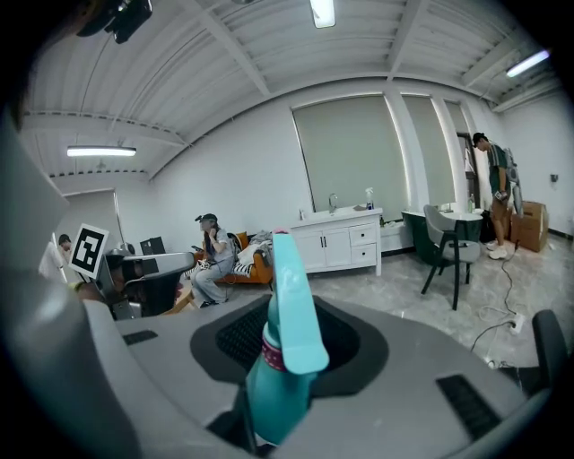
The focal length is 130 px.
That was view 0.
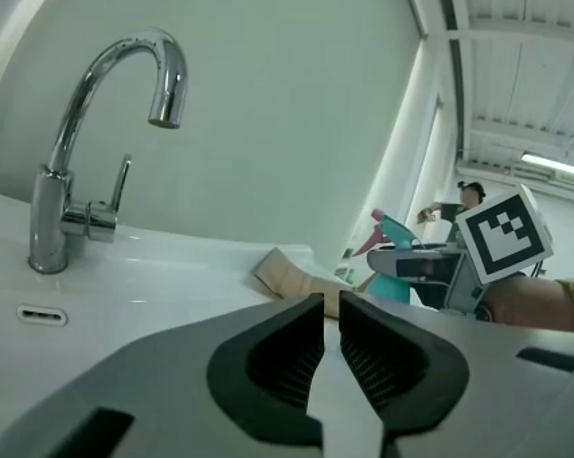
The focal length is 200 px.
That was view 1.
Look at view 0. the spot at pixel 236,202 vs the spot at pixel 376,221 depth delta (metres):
0.89
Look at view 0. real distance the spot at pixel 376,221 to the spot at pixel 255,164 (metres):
1.88
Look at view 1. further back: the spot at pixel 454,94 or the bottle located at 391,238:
spot at pixel 454,94
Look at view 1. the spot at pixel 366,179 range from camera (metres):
1.13
